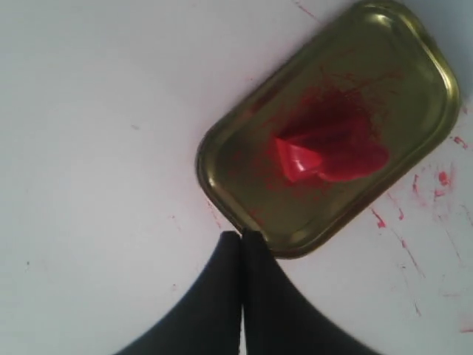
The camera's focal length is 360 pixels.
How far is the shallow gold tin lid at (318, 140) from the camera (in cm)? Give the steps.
Actual size ≈ 14.0 cm
Edge pixels: (229, 219), (433, 41)
Size in pixels = √((433 - 229)² + (219 - 41)²) = 271 px
Depth = focal length · actual size / size in pixels = 360 · 14.0 / 271 = 18.6 cm
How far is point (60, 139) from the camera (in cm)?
18.7
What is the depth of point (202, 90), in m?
0.19
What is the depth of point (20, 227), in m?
0.19
